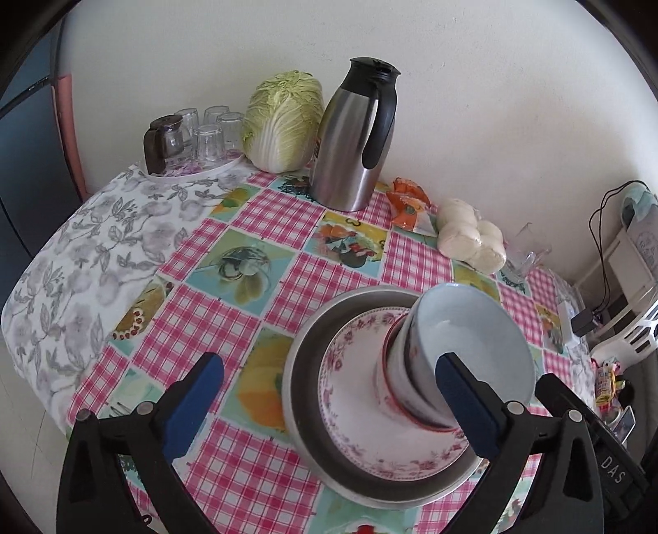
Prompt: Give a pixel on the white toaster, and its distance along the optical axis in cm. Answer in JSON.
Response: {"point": null, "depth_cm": null}

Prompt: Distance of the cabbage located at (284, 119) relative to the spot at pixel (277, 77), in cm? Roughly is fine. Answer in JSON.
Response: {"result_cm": 9}

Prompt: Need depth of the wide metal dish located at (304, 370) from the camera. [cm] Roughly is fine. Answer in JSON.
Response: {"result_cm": 21}

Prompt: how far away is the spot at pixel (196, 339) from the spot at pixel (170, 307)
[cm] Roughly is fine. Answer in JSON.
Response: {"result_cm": 6}

